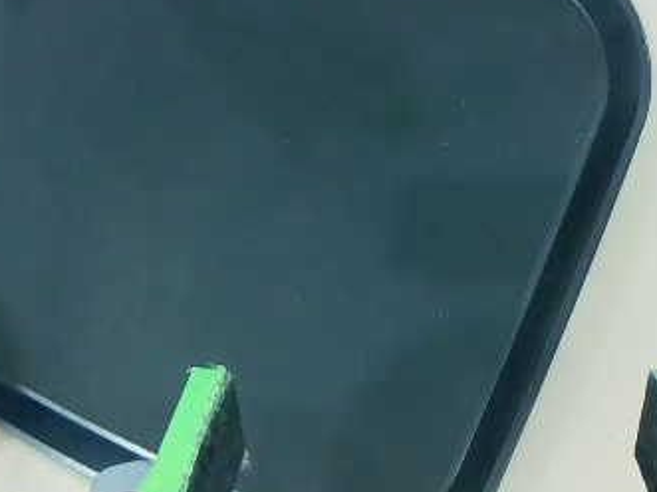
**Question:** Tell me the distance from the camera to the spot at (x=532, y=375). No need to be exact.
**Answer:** 0.25 metres

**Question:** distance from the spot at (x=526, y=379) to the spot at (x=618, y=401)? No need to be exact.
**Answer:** 0.05 metres

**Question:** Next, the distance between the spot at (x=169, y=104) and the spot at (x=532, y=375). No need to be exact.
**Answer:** 0.17 metres

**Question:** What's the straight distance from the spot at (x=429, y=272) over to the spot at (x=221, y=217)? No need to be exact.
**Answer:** 0.08 metres

